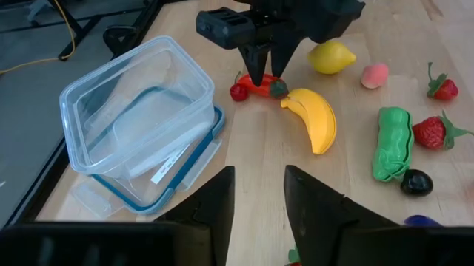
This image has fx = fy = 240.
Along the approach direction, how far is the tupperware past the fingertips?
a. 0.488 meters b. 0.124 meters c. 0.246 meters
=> c
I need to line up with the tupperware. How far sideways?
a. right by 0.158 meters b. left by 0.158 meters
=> b
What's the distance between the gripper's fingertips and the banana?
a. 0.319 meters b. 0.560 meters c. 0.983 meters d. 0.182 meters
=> d
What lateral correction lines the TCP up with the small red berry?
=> left by 0.012 meters
